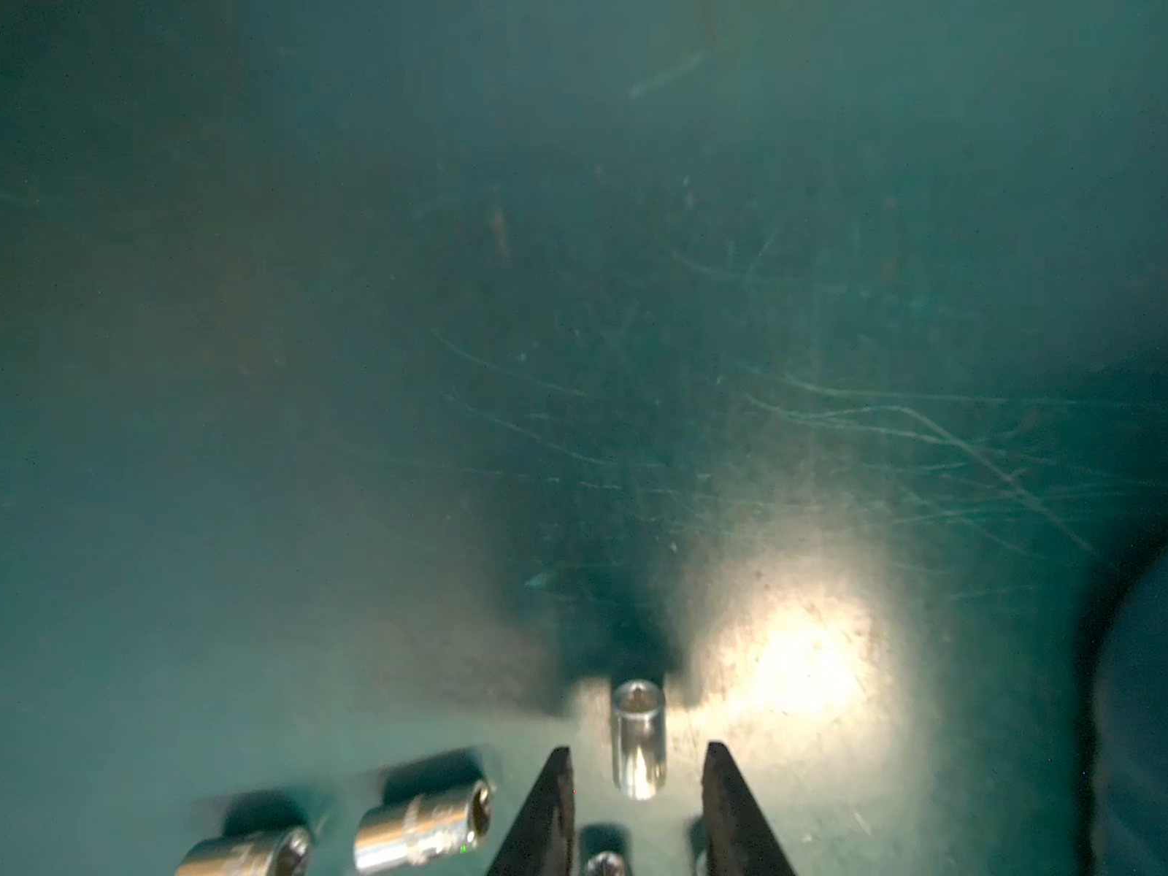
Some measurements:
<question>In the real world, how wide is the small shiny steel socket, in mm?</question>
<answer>12</answer>
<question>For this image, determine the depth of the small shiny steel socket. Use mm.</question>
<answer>100</answer>
